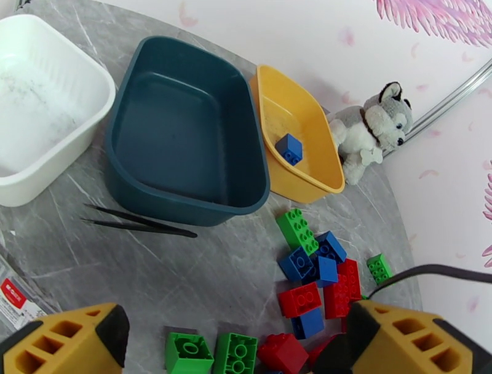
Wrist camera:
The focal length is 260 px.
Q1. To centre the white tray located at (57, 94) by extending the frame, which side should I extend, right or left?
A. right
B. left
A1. B

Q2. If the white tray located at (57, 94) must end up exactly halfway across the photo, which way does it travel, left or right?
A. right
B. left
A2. A

